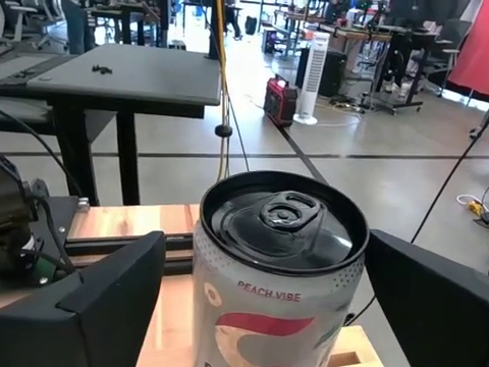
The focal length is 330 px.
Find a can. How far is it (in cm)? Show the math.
Position in the image: (281, 229)
Opposite edges: (194, 269), (363, 269)
Size in the image = 363 - 194 = 169 px
Physical size ≈ 5.2 cm
Distance = focal length × physical size / size in the image = 330 × 5.2 / 169 = 10.2 cm
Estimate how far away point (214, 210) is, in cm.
11.1
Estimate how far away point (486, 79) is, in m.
4.454
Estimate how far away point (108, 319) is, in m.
0.070
